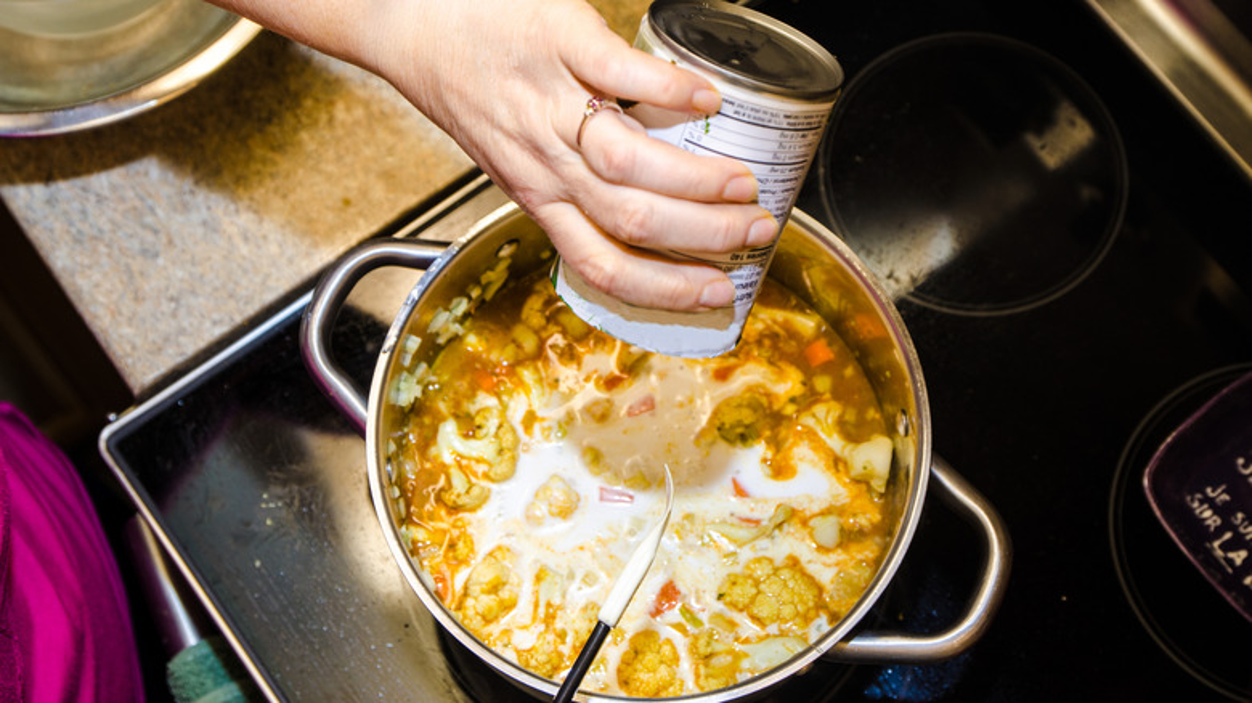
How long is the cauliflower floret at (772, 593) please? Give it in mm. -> 48 mm
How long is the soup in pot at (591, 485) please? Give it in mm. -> 251 mm
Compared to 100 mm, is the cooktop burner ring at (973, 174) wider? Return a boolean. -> true
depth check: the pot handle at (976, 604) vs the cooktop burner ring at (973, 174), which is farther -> the cooktop burner ring
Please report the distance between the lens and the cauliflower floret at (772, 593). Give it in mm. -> 547 mm
